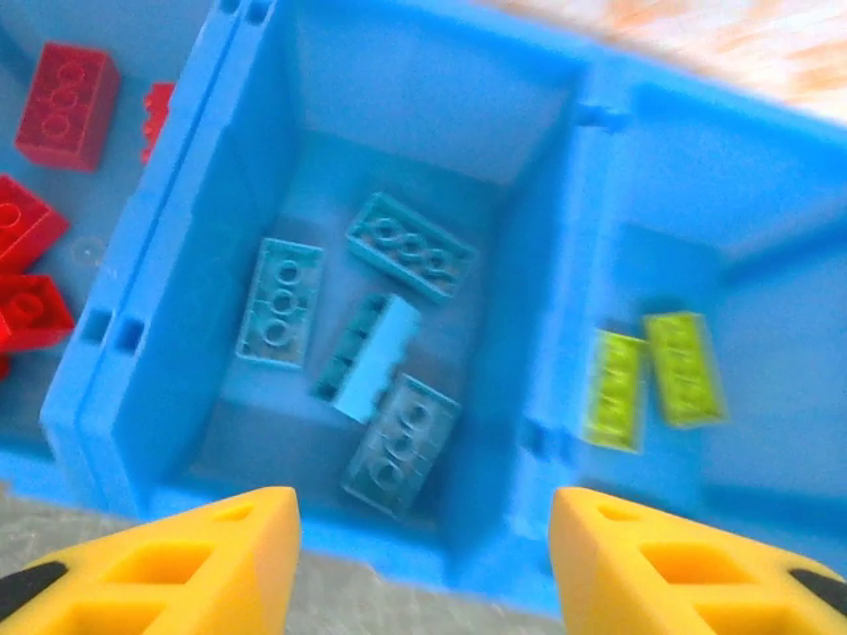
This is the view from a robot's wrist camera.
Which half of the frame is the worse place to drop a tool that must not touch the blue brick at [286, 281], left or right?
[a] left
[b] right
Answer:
a
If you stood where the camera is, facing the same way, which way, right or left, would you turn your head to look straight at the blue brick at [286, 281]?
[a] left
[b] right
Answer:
a
